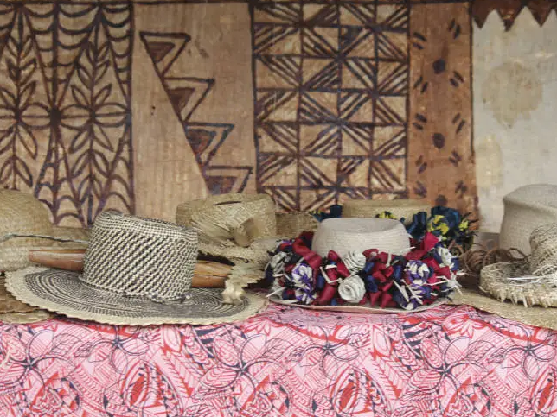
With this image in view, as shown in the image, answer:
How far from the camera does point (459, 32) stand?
384 centimetres

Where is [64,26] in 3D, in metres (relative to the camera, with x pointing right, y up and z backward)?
(-1.20, 1.02, -3.79)

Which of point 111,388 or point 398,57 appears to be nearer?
point 111,388

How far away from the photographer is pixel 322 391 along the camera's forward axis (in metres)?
1.43

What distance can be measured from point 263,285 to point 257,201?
0.40 metres

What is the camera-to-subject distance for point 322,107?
12.7 ft

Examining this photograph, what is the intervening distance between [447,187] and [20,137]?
2.44 m

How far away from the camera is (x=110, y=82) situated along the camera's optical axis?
381 cm

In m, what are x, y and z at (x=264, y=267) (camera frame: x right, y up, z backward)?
(-0.04, -0.16, -1.88)

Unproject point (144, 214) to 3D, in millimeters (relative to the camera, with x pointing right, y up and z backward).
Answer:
(-762, -35, -3857)

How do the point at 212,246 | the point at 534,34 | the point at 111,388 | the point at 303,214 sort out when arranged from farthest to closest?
1. the point at 534,34
2. the point at 303,214
3. the point at 212,246
4. the point at 111,388

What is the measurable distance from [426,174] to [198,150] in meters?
1.31

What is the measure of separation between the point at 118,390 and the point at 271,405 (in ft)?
1.04

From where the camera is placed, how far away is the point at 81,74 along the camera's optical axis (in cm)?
381

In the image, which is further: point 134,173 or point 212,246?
point 134,173

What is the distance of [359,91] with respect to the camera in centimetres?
386

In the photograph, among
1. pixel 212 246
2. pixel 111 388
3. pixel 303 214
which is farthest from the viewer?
pixel 303 214

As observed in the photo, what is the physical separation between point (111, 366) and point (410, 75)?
9.53 feet

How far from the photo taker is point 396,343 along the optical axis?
1.44m

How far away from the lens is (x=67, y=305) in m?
1.44

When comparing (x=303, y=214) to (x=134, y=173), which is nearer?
(x=303, y=214)

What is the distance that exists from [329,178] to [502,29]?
1.28m

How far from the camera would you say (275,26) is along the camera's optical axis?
3832 mm
